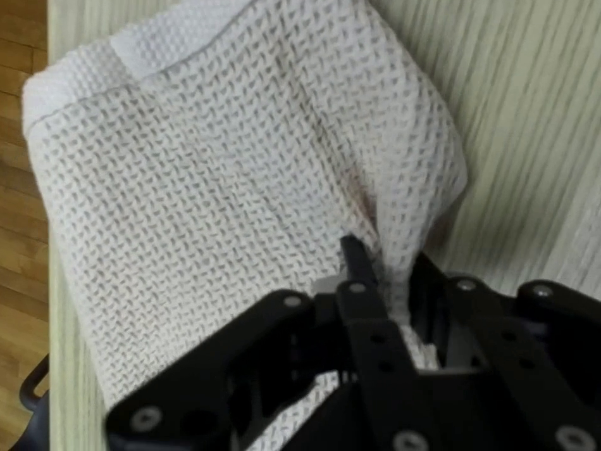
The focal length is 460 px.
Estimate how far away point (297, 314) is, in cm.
11.5
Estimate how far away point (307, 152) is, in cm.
16.3
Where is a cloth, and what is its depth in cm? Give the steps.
Location: (241, 135)
Edges: (53, 229), (449, 115)
Span in the image = sqrt((449 - 53)^2 + (229 - 115)^2) = 412 px
Physical span ≈ 16.0 cm
Distance = focal length * physical span / span in the image = 460 * 16.0 / 412 = 17.9 cm
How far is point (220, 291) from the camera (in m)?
0.190
